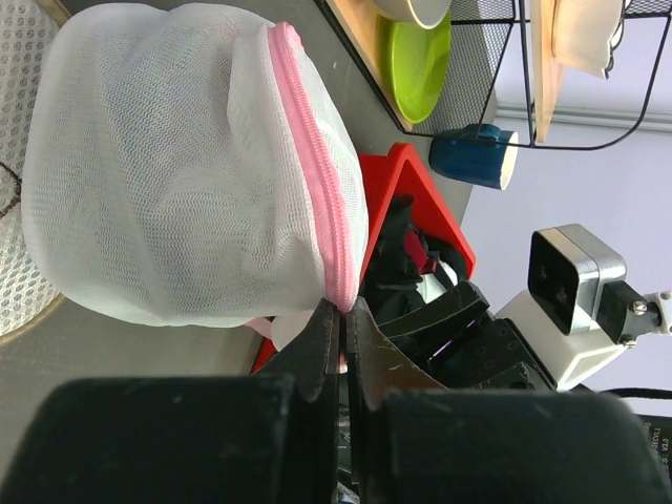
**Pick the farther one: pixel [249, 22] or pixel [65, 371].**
Looks like pixel [65, 371].

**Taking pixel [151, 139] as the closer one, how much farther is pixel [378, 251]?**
Just about 9.4 inches.

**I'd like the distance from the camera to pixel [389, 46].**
Looks like 15.4 inches.

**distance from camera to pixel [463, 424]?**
It's roughly 1.2 inches from the lens.

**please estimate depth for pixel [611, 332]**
It's 7.3 inches away.

